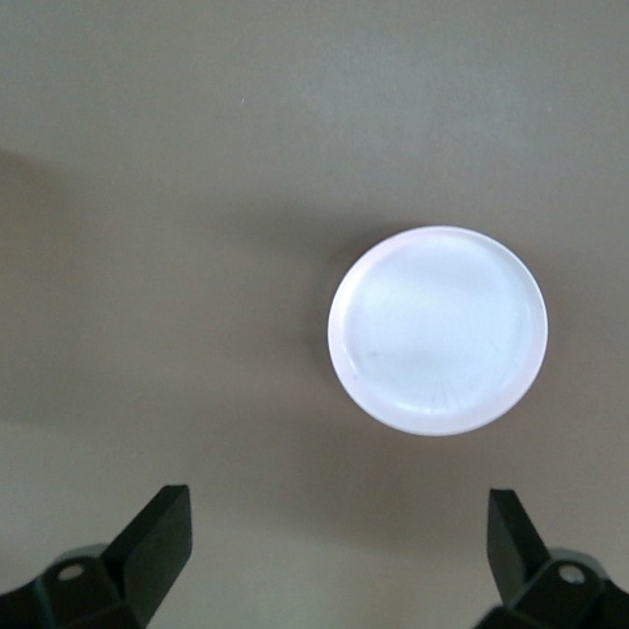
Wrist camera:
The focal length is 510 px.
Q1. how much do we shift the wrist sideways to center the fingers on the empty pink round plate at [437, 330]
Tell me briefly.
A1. Should be 6.5 centimetres right.

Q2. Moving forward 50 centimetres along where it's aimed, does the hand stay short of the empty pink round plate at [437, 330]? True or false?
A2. False

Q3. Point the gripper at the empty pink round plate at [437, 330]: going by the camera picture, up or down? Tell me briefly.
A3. Direction: up.

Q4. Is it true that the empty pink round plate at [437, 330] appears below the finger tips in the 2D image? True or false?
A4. False.

